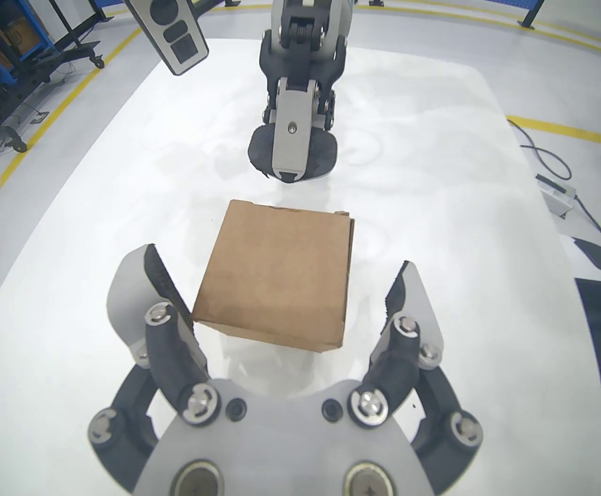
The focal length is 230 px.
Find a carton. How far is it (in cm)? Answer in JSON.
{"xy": [276, 276], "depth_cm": 12.6}
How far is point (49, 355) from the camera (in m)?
0.18
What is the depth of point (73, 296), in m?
0.20
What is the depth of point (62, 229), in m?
0.24
